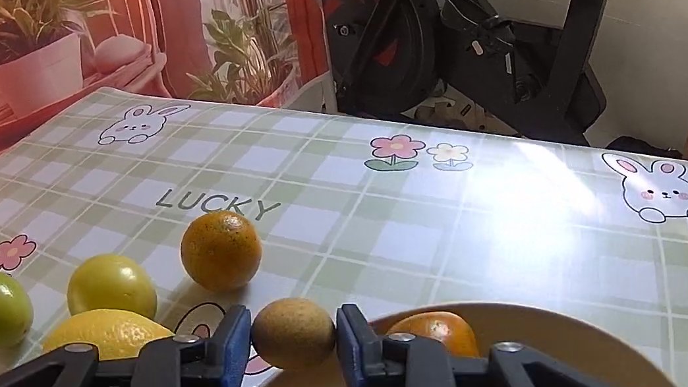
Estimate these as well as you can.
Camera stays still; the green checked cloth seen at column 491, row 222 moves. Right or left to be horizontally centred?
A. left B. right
A.
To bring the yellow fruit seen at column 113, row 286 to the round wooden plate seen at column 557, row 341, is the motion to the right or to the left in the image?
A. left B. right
B.
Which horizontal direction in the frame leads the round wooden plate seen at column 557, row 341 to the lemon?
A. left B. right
A.
